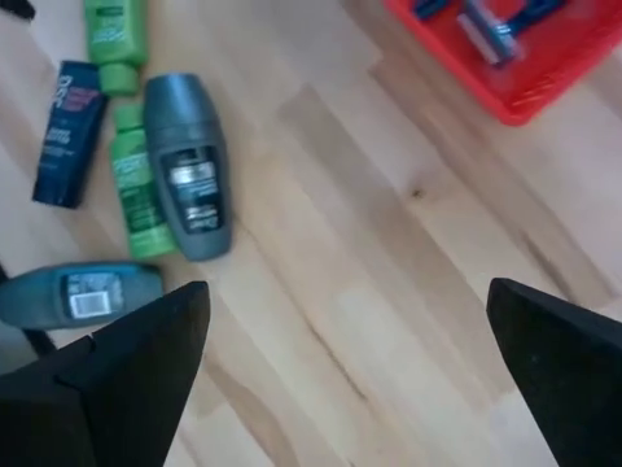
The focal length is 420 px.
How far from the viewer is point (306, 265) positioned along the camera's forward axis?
0.264 metres

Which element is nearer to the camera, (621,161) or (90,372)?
(90,372)

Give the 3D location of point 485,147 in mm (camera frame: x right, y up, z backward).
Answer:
(96, 47, -228)

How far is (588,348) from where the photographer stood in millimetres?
72

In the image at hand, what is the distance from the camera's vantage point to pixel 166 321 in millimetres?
82

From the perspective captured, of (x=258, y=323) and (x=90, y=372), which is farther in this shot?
(x=258, y=323)

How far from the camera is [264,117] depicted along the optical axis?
0.861 feet

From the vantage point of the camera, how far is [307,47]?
9.88 inches

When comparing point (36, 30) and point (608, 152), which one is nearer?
point (608, 152)

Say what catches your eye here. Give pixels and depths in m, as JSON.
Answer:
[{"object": "red basket", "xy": [530, 52], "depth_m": 0.215}]

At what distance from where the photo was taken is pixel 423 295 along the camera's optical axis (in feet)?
0.806

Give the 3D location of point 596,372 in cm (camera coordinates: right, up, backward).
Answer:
(4.9, -2.4, -7.1)

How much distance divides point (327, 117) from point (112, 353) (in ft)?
0.682

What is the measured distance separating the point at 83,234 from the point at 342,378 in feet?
0.694

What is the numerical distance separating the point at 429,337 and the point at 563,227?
3.77 inches

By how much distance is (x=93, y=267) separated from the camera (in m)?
0.282

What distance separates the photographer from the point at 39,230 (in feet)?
1.053

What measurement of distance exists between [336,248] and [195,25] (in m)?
0.169
